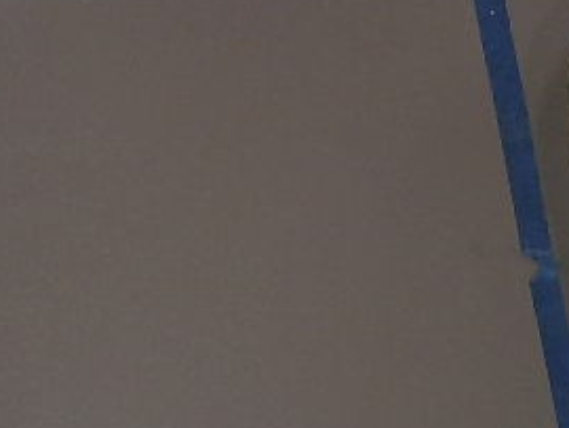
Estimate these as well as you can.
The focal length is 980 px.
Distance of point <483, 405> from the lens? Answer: 328 mm
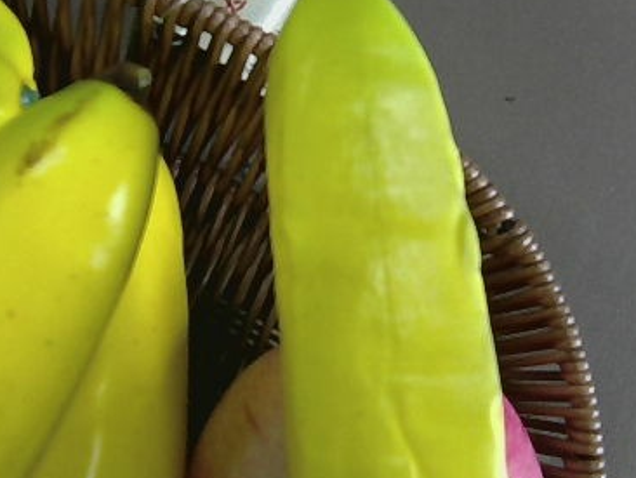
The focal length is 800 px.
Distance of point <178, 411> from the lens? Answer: 160 mm
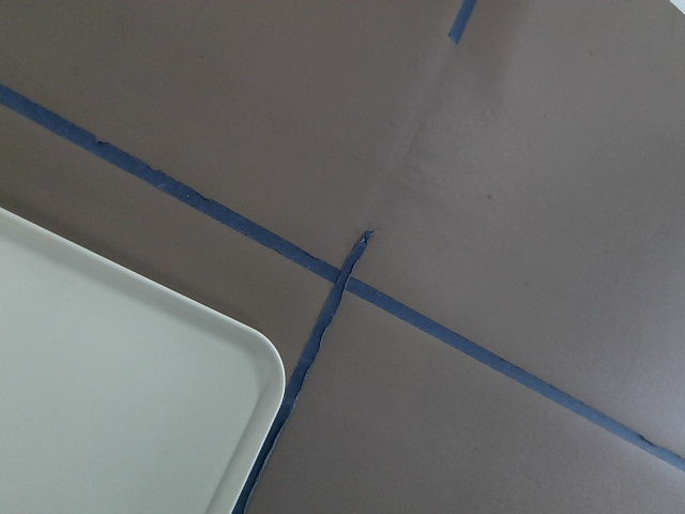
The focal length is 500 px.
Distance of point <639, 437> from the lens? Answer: 406 mm
